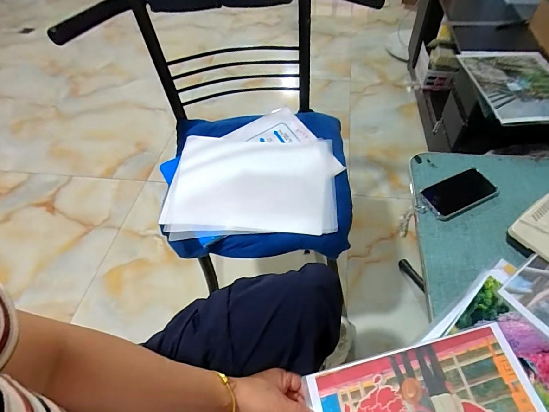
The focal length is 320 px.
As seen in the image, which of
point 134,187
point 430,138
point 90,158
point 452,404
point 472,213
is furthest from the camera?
point 90,158

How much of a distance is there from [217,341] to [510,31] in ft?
4.004

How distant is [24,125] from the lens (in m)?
1.687

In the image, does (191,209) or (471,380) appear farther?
(191,209)

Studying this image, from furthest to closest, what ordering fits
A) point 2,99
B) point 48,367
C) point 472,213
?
point 2,99 → point 472,213 → point 48,367

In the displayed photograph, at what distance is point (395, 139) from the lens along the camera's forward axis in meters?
1.357

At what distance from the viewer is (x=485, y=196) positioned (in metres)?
0.599

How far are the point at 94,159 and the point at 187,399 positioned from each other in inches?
54.74

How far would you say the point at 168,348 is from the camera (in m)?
0.431

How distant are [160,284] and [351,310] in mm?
610

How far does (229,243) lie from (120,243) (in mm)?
740

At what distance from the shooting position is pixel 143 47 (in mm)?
2328

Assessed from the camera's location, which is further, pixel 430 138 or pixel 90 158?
pixel 90 158

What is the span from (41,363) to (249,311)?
0.221 m

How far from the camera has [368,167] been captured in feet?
4.295

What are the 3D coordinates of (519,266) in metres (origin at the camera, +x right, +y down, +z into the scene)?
(0.414, 0.103, 0.501)

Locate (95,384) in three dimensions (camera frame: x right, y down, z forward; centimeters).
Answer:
(-17.5, 17.6, 33.5)

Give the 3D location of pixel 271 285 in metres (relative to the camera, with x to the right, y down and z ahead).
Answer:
(-0.004, 0.118, 0.482)

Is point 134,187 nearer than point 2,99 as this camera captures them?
Yes

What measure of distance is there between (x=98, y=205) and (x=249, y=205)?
37.93 inches

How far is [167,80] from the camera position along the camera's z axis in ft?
2.362

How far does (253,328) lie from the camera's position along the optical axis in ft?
1.430

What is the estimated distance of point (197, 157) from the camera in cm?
71.1
